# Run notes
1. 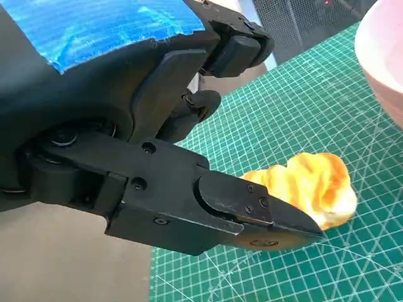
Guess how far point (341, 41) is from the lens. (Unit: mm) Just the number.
334

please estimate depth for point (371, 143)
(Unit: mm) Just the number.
223

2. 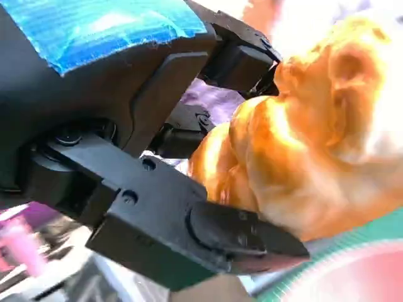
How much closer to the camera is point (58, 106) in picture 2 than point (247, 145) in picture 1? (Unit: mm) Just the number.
249

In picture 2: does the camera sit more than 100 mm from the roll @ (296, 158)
Nope.

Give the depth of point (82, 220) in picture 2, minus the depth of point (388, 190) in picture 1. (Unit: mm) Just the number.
-125

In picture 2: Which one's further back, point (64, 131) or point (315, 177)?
point (315, 177)

